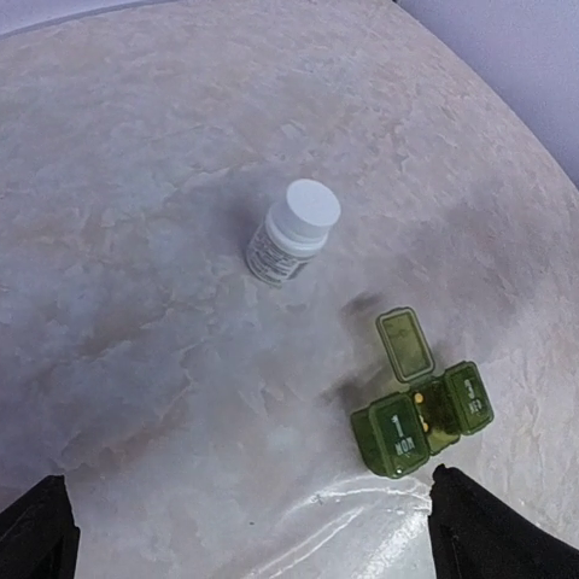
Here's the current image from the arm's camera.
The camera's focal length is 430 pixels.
> A vertical line sweeps across the photo from right to left. Which does it reach last, the bottle seen at x=291, y=234 or the lid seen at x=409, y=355?
The bottle.
> If this photo were flipped left-to-right, would the lid be to the left or right of the bottle seen at x=291, y=234?
Left.
